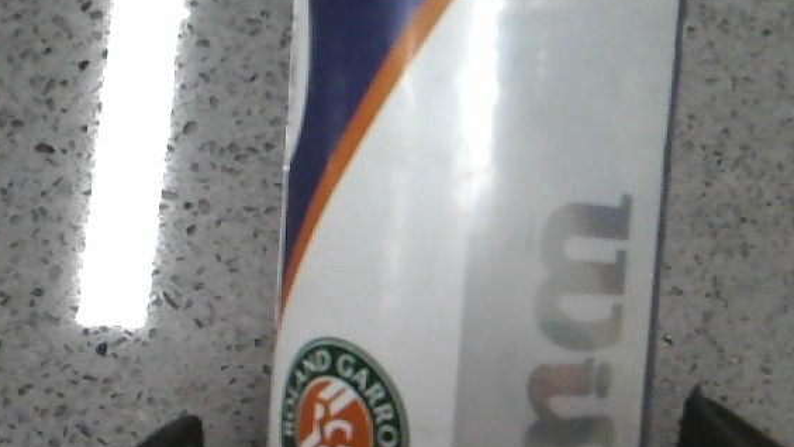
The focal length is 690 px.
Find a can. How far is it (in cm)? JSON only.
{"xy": [480, 112], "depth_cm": 9.8}
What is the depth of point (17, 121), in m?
0.151
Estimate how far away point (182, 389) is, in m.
0.162
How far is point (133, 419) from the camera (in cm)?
16.0
